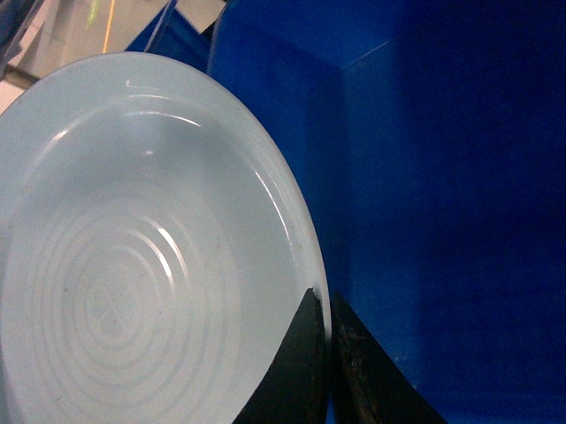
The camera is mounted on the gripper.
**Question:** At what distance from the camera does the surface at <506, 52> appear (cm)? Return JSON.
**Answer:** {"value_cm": 35.1}

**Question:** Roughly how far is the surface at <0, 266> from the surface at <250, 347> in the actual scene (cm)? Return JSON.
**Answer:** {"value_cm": 11.9}

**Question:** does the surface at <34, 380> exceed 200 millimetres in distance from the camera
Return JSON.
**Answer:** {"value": false}

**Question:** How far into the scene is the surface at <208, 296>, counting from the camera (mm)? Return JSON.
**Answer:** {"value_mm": 121}

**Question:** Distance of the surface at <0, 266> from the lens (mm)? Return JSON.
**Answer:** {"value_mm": 150}

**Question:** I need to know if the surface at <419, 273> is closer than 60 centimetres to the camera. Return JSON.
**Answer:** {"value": true}

